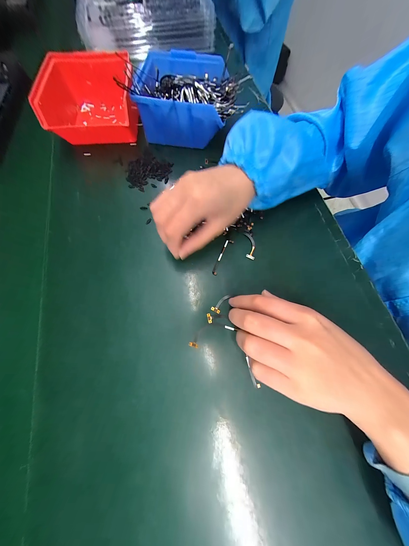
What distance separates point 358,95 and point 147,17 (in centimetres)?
47.6

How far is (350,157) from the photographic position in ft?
0.759

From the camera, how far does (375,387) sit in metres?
0.125

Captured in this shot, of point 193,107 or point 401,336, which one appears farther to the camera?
point 193,107

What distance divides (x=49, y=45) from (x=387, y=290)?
0.886 meters

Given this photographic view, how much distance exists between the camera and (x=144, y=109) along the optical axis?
24.9cm

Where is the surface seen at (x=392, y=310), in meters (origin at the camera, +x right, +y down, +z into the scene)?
(0.230, 0.046, 0.214)

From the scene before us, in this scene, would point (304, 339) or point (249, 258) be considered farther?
point (249, 258)

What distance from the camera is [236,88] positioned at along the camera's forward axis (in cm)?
26.6

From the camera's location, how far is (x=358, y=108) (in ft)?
0.687

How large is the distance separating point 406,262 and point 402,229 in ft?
0.115

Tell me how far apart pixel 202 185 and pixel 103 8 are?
1.838ft

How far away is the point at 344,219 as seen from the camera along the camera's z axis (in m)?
0.312

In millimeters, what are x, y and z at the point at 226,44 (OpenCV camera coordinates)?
(55, -561, 431)

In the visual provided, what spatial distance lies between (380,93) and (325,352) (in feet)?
0.951

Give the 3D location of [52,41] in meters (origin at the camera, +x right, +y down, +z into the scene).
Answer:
(-0.382, -0.583, 0.441)

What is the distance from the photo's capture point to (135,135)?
0.297 metres

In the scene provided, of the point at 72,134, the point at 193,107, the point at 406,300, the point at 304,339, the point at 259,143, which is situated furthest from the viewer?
the point at 72,134

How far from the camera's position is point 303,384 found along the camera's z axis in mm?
130

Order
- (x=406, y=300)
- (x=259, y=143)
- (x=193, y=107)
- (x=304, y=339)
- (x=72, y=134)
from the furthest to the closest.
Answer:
(x=72, y=134), (x=193, y=107), (x=406, y=300), (x=259, y=143), (x=304, y=339)

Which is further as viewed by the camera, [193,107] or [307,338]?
[193,107]

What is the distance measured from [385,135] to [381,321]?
21.2cm

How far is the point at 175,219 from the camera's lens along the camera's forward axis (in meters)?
0.166
